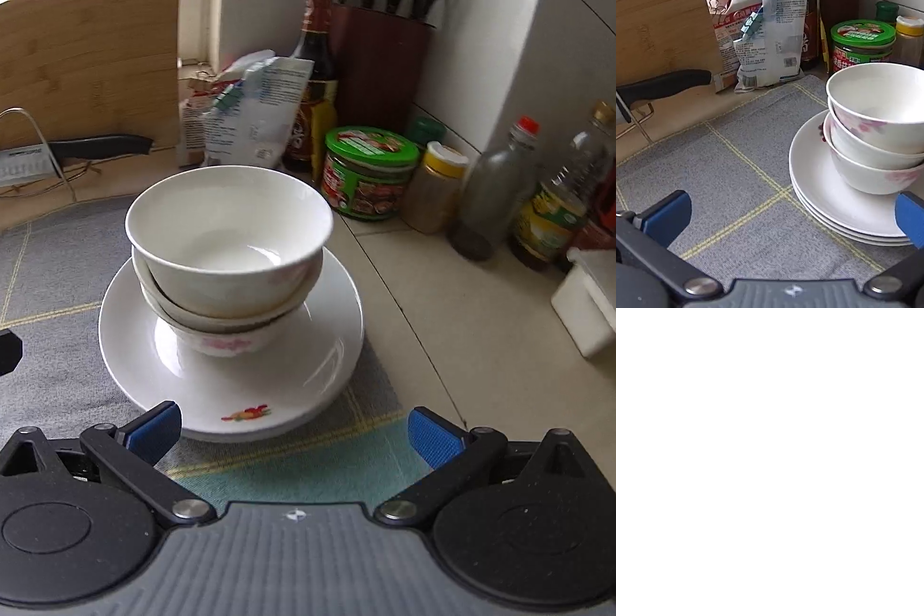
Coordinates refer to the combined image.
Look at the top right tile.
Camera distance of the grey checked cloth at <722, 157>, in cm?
Roughly 37.3 cm.
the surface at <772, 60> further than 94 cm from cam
No.
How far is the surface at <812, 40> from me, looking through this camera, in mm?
Roughly 478 mm.
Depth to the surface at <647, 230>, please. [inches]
Roughly 4.1 in.
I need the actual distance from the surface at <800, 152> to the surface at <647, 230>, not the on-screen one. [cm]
Roughly 22.6 cm.
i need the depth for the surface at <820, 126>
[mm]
Roughly 340 mm.
